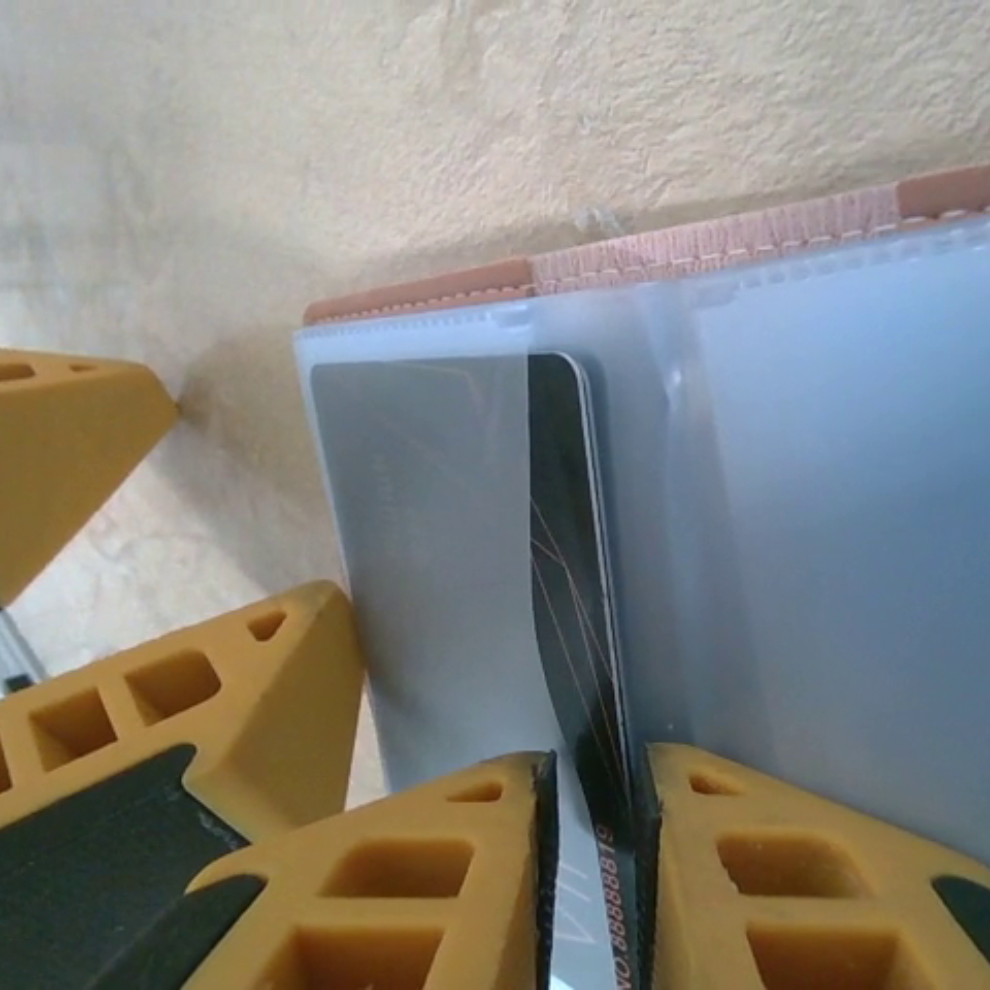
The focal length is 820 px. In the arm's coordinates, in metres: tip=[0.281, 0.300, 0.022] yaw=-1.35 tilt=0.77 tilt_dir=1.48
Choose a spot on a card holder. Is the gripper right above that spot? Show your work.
Card holder: at (929, 537)
Where the gripper would land: (624, 767)
Gap right in the image ≈ 0.033 m
Gap up in the image ≈ 0.036 m
Image right, in the arm's axes = (cos(yaw), sin(yaw)) = (cos(-1.35), sin(-1.35)) = (0.219, -0.976)
Image up, in the arm's axes = (-sin(yaw), cos(yaw)) = (0.976, 0.219)
Move = gap right × image right + gap up × image up = 0.033 × (0.219, -0.976) + 0.036 × (0.976, 0.219) = (0.042, -0.024) m
Target = tip + move = (0.281, 0.300) + (0.042, -0.024) = (0.323, 0.276) m
Distance to move = √(0.042² + (-0.024)²) = 0.048 m
Lined up (within 0.02 m)? 0.048 ≥ 0.02, so no
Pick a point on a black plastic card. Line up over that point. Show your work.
Black plastic card: at (568, 559)
Where the gripper would land: (624, 767)
Gap right in the image ≈ -0.009 m
Gap up in the image ≈ 0.025 m
Image right, in the arm's axes = (cos(yaw), sin(yaw)) = (cos(-1.35), sin(-1.35)) = (0.219, -0.976)
Image up, in the arm's axes = (-sin(yaw), cos(yaw)) = (0.976, 0.219)
Move = gap right × image right + gap up × image up = -0.009 × (0.219, -0.976) + 0.025 × (0.976, 0.219) = (0.022, 0.014) m
Target = tip + move = (0.281, 0.300) + (0.022, 0.014) = (0.303, 0.314) m
Distance to move = √(0.022² + 0.014²) = 0.026 m
Lined up before moving (within 0.02 m)? 0.026 ≥ 0.02, so no
